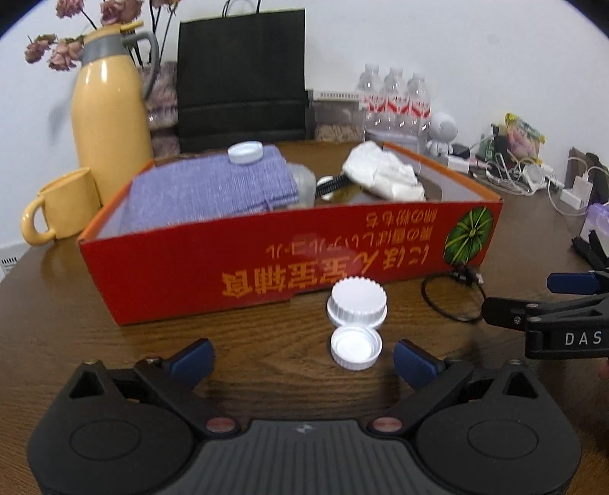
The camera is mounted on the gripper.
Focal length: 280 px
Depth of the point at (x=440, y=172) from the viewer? 0.276m.
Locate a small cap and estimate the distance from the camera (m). (x=356, y=348), 0.157m
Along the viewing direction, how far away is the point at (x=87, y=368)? 0.071m.
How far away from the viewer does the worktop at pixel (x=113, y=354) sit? 0.154m.
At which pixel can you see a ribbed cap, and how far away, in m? (x=357, y=307), 0.174m
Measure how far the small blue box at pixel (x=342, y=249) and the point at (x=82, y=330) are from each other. Not in this picture.
